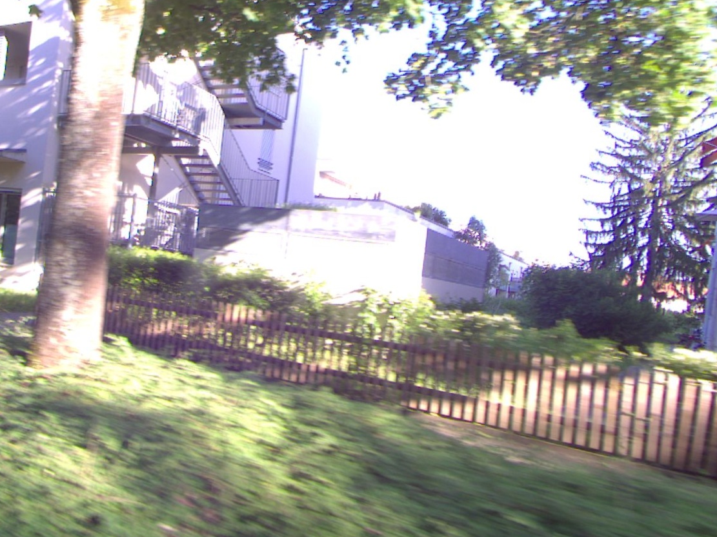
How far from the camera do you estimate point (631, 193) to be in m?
50.9

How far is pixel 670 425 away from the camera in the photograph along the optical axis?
618 cm

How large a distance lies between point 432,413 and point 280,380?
204 centimetres

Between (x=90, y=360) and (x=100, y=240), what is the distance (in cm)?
81

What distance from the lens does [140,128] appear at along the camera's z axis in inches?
615

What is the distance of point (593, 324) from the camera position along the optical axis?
24934 mm

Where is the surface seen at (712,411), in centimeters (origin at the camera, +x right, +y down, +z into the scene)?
(325, 129, 637)

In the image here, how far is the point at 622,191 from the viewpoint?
55.7 m

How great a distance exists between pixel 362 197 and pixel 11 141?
35.7 metres

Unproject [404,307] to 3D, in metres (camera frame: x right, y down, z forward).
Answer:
(0.74, 0.64, 11.04)

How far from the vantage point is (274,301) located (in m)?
8.41

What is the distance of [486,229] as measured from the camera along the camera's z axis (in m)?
55.8

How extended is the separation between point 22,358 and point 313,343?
4.11m

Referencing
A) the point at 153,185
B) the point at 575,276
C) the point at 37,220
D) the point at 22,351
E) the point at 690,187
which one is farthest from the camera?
the point at 690,187

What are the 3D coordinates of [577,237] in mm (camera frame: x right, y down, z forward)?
(16538, -2228, 51758)

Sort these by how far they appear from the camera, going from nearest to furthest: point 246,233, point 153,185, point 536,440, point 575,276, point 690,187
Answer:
1. point 536,440
2. point 246,233
3. point 153,185
4. point 575,276
5. point 690,187

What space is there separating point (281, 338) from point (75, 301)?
12.7 ft

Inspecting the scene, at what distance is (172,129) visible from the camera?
15216mm

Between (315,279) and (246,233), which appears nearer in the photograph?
(315,279)

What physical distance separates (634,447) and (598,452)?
20.6 inches

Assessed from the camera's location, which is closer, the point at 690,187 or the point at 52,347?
the point at 52,347

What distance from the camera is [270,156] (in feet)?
81.0

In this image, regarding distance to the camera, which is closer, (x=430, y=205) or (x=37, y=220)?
(x=37, y=220)
